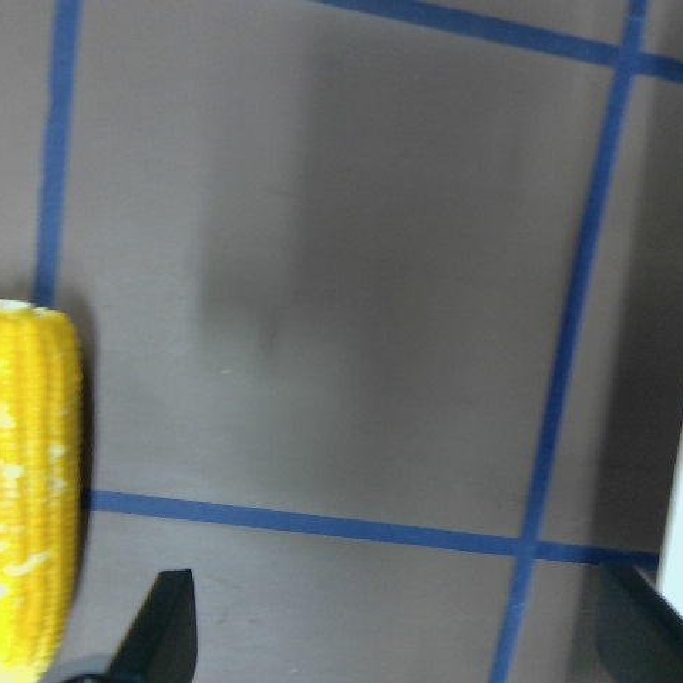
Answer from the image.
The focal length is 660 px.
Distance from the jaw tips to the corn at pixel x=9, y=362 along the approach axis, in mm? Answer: About 92 mm.
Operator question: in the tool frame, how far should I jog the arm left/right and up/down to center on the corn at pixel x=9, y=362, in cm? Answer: Left 13.7 cm, then up 4.1 cm.
